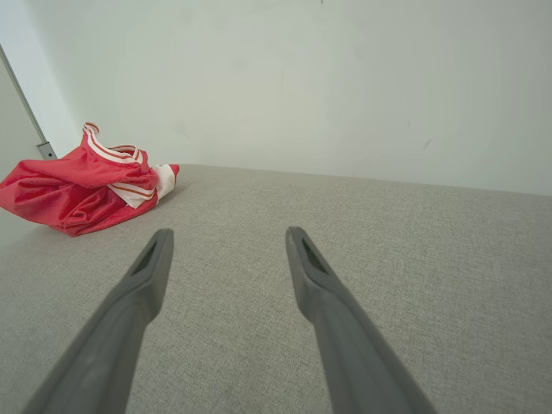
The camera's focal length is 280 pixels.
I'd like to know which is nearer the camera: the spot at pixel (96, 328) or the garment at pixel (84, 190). Pretty sure it's the spot at pixel (96, 328).
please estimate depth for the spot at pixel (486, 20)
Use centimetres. 44.2 cm from the camera.
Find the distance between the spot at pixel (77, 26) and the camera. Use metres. Maybe 0.795 m.
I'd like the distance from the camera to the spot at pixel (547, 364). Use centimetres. Close to 16.8 cm.
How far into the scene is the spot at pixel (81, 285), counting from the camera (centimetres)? 27.6 cm.
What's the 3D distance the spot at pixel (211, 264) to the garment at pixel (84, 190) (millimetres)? Approximately 246 mm.
